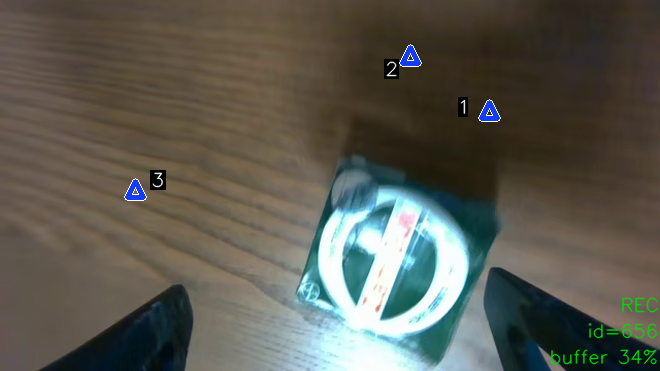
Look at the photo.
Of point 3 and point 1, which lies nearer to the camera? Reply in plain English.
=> It's point 1.
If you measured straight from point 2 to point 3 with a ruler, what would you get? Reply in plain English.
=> Around 0.166 m.
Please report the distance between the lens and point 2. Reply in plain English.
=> Approximately 0.142 m.
